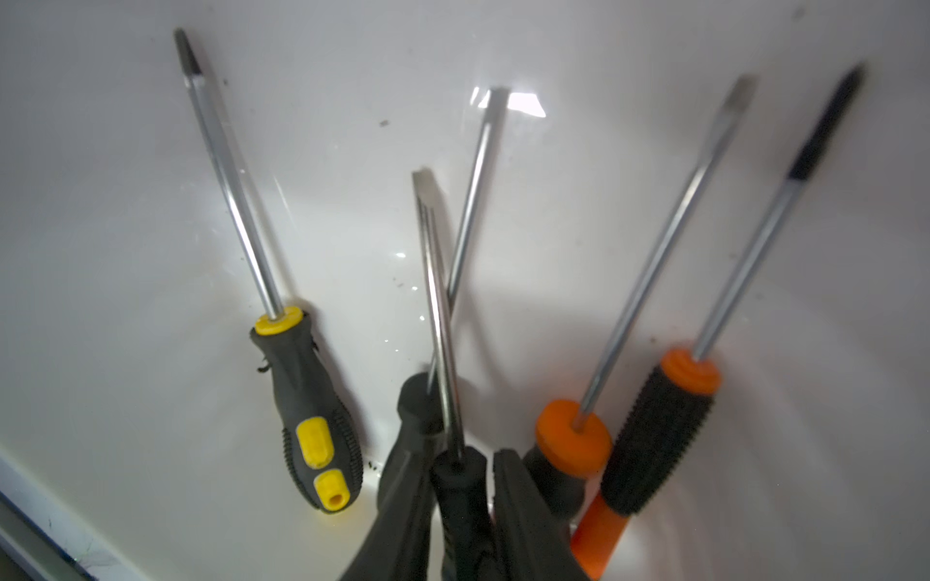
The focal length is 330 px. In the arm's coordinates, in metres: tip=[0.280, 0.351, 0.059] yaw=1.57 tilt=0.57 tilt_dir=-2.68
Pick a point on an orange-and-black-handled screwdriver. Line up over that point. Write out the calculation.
Orange-and-black-handled screwdriver: at (569, 452)
Going straight down, the gripper lands at: (477, 441)
Error right in the image ≈ 0.030 m
Error up in the image ≈ 0.008 m (measured parallel to the ground, though from here the point appears below the landing spot)
Image right, in the arm's axes = (cos(yaw), sin(yaw)) = (cos(1.57), sin(1.57)) = (0.001, 1.000)
Image up, in the arm's axes = (-sin(yaw), cos(yaw)) = (-1.000, 0.001)
Move = error right · image right + error up · image up = 0.030 · (0.001, 1.000) + 0.008 · (-1.000, 0.001) = (-0.008, 0.030) m
Target = tip + move = (0.280, 0.351) + (-0.008, 0.030) = (0.272, 0.381) m
Distance to move = √((-0.008)² + 0.030²) = 0.031 m
Lined up before the move (within 0.02 m)? 0.031 ≥ 0.02, so no
